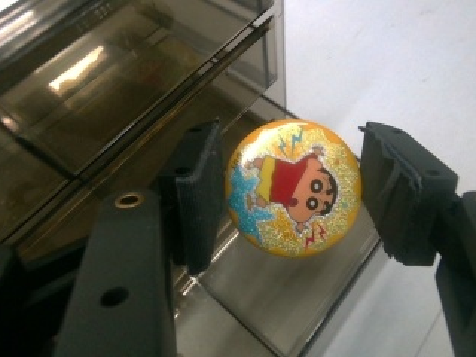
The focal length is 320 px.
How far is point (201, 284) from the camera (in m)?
0.13
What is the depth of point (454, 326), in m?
0.07
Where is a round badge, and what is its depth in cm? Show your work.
Position in the image: (293, 189)
Edge pixels: (293, 119), (293, 256)
Size in the image = 256 - 119 = 137 px
Actual size ~ 4.2 cm
Distance from the camera = focal length * actual size / size in the image = 320 * 4.2 / 137 = 9.8 cm
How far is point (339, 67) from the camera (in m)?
0.18
